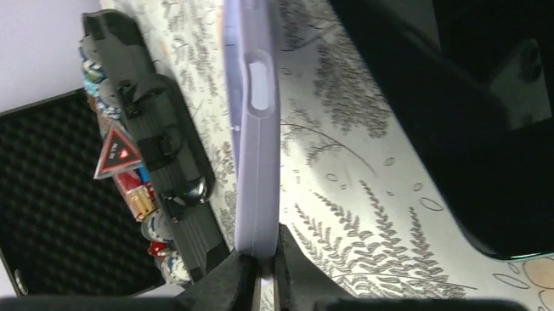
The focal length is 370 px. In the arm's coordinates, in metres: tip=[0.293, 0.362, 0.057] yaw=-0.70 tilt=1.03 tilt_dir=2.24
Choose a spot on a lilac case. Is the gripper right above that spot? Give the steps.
Lilac case: pixel (251, 80)
Spot straight below the gripper: (363, 189)
Gap right in the picture ≈ -0.010 m
Gap up in the picture ≈ 0.062 m
Picture right, in the arm's axes = (cos(yaw), sin(yaw)) = (cos(-0.70), sin(-0.70)) = (0.765, -0.644)
Picture up, in the arm's axes = (-sin(yaw), cos(yaw)) = (0.644, 0.765)
Move = gap right × picture right + gap up × picture up = -0.010 × (0.765, -0.644) + 0.062 × (0.644, 0.765) = (0.032, 0.054) m
Goal = tip + move = (0.293, 0.362) + (0.032, 0.054) = (0.325, 0.416) m
Length of the move = √(0.032² + 0.054²) = 0.063 m
Lined up (within 0.02 m)? 0.063 ≥ 0.02, so no
